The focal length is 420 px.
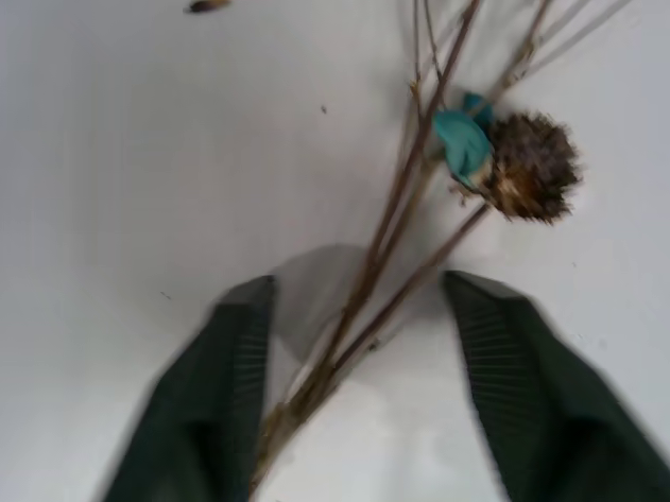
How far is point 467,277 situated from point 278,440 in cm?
5.9

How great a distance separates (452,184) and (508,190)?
0.015 meters

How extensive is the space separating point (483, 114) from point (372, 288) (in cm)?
4.9

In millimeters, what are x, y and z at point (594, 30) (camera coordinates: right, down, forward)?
(65, -55, 104)

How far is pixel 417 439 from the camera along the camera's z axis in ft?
0.336

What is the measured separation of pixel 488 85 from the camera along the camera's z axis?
0.104 m

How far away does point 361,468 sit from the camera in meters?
0.102

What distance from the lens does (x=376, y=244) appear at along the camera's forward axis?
0.337 ft

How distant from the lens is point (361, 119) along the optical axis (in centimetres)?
10.5

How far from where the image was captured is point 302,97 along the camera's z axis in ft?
0.343

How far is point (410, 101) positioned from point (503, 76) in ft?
0.077

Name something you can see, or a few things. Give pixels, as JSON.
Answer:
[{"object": "teal tie", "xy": [460, 139]}]

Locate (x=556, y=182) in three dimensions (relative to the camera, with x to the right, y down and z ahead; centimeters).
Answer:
(5.0, -1.5, 9.4)

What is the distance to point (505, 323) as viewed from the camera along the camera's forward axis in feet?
0.247

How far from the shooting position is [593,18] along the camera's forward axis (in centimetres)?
10.3
